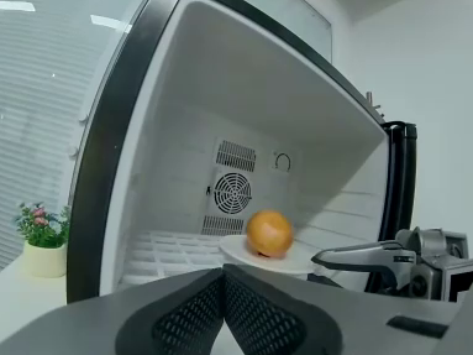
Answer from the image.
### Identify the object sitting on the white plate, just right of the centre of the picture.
It is a round orange fruit.

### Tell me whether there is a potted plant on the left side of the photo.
Yes, there is a small potted plant on the left.

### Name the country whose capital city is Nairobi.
Kenya

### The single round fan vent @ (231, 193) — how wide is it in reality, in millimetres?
80

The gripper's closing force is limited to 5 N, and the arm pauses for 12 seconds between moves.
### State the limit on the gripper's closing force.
5 N

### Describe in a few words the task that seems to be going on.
Handling a round fruit in a small fridge

